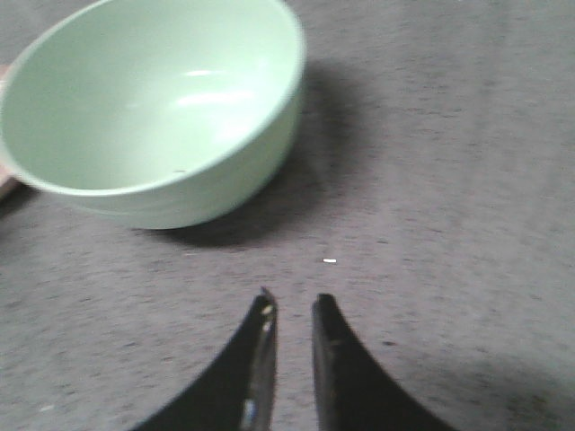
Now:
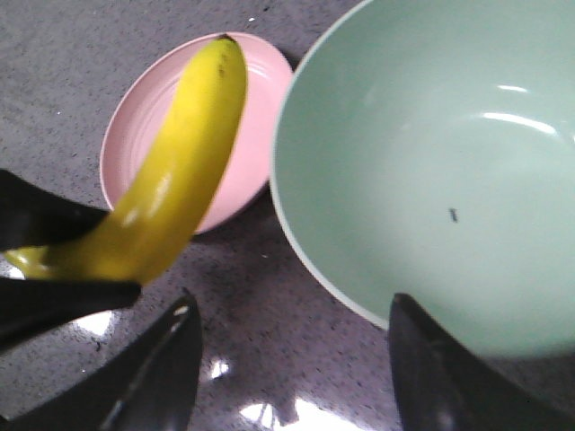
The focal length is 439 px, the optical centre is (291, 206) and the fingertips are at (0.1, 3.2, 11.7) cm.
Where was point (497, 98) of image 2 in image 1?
[193, 82]
